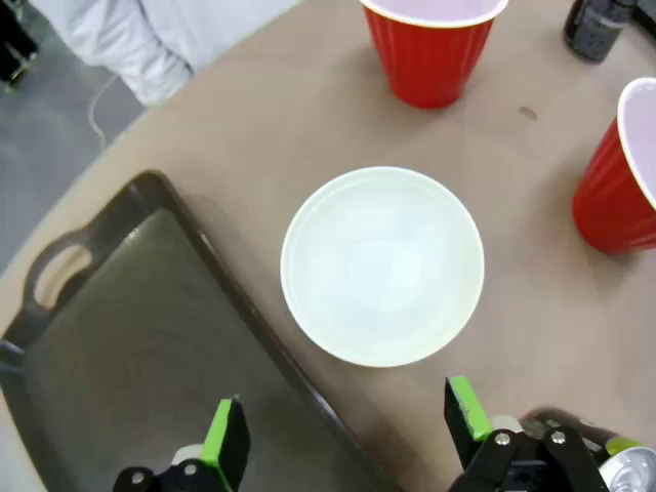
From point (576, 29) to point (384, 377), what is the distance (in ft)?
1.084

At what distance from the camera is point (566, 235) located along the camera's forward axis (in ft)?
0.747

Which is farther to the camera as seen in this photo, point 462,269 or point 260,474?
point 260,474

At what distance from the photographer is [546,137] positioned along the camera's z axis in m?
0.244

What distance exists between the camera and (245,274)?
0.260m

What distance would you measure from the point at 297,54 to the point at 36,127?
2176 millimetres

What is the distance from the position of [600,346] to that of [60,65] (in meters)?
2.700

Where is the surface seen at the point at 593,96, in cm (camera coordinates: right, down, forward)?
(23.2, -13.5, 24.4)

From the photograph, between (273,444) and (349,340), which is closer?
(349,340)

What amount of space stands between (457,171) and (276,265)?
14.5 cm

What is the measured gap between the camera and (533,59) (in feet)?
0.855

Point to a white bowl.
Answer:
(381, 267)

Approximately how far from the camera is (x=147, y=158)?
300 mm

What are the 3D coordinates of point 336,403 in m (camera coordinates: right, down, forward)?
(0.006, 0.099, 0.230)

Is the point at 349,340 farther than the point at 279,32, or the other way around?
the point at 279,32

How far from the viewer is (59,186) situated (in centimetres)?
143.9

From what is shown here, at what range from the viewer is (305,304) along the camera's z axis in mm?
201

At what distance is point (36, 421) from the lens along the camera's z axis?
0.844 feet
